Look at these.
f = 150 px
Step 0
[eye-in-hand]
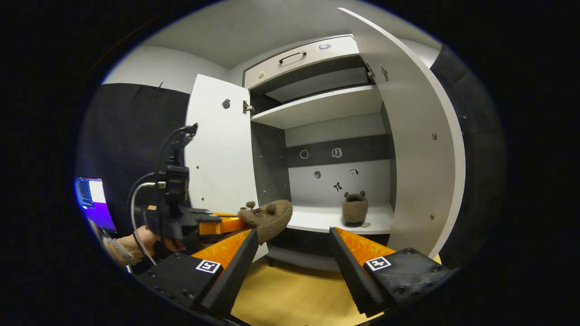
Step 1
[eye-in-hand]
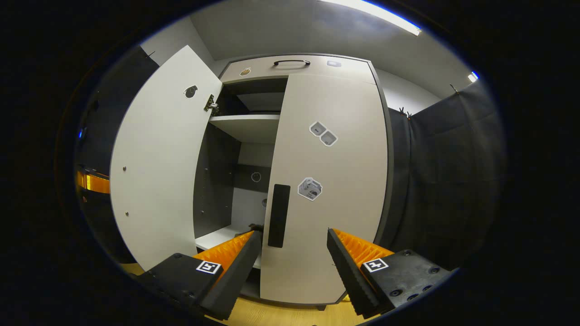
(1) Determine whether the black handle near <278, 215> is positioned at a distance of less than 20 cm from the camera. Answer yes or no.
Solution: no
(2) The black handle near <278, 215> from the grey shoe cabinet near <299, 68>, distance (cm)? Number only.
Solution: 46.0
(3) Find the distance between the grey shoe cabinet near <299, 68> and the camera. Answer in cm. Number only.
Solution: 34.1
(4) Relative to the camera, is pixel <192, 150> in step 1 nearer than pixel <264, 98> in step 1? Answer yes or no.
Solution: yes
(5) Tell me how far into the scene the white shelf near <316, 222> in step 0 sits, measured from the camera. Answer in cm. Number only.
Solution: 45.6
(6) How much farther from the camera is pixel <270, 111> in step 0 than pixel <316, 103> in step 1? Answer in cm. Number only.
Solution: 18.3
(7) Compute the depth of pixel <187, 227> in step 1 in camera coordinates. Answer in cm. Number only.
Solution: 29.8
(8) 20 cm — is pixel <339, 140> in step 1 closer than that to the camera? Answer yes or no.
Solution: no
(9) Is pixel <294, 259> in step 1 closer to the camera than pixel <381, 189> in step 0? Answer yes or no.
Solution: yes
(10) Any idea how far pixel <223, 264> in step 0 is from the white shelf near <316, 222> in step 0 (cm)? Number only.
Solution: 43.3
